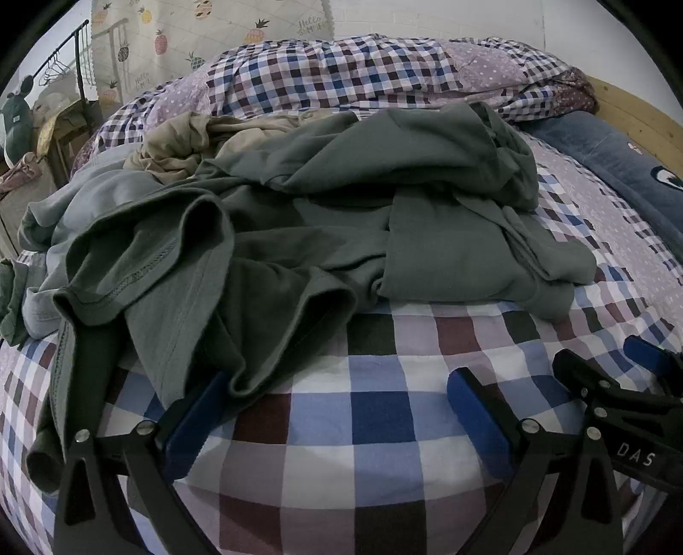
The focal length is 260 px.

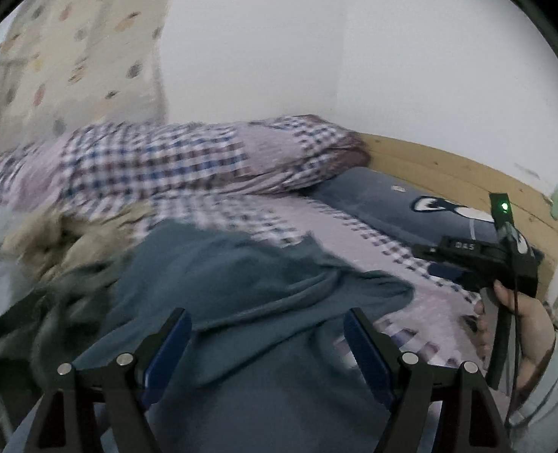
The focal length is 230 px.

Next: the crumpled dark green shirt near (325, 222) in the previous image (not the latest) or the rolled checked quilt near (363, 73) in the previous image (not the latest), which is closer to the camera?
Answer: the crumpled dark green shirt
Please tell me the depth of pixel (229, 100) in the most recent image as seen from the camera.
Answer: approx. 1119 mm
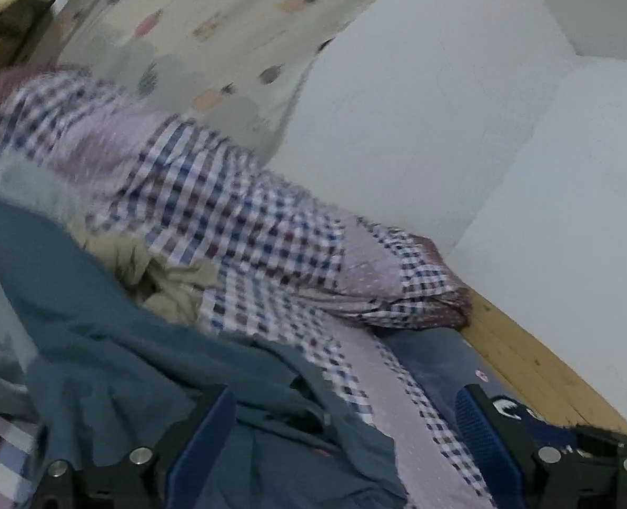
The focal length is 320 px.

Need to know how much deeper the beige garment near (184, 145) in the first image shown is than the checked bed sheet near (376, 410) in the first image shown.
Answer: approx. 159 mm
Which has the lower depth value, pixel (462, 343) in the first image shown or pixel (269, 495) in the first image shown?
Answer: pixel (269, 495) in the first image shown
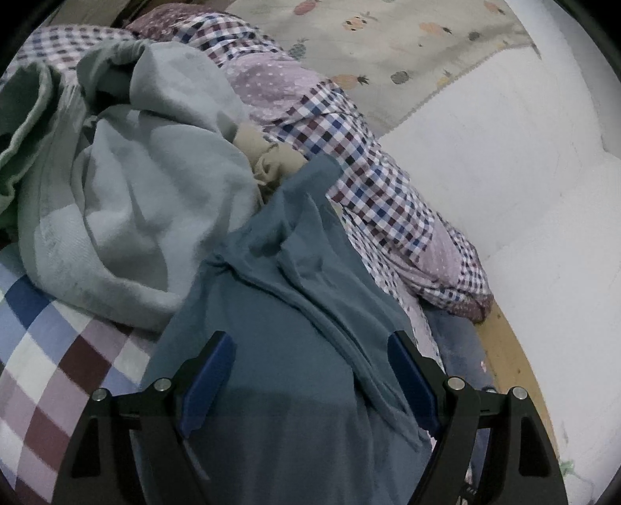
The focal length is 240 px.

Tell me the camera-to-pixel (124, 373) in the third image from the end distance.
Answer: approx. 55 mm
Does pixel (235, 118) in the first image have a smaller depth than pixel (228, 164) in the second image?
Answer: yes
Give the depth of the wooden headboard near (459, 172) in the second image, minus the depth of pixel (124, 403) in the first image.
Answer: 641 mm
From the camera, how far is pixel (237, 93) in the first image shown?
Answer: approx. 490 mm
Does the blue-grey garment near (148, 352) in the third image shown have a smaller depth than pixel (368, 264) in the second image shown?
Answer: yes
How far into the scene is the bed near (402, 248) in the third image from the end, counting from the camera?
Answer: approx. 654 mm
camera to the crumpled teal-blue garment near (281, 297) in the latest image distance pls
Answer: approx. 160 mm
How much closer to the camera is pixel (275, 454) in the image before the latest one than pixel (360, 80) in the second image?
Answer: 881 mm
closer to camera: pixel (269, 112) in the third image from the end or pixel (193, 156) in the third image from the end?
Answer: pixel (193, 156) in the third image from the end
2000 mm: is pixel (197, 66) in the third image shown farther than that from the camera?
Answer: no
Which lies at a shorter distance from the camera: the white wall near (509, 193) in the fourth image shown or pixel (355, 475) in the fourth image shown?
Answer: pixel (355, 475) in the fourth image shown
